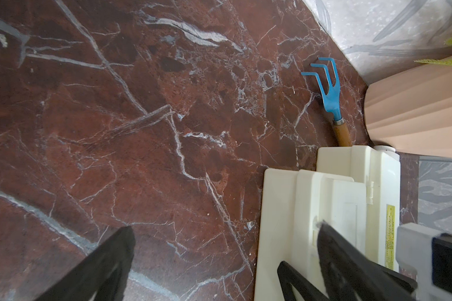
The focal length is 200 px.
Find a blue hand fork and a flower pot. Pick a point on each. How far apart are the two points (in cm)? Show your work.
Blue hand fork: pixel (331, 97), depth ≈ 34.5 cm
Flower pot: pixel (428, 108), depth ≈ 35.4 cm
Gap in the image plane ≈ 18.3 cm
Depth gap = 35.4 − 34.5 = 0.9 cm
Total distance = √(gap in the image plane² + depth gap²) = √(18.3² + 0.9²) = 18.3 cm
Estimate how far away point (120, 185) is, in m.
0.171
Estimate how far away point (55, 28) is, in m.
0.154
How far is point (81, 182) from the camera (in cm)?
15.6
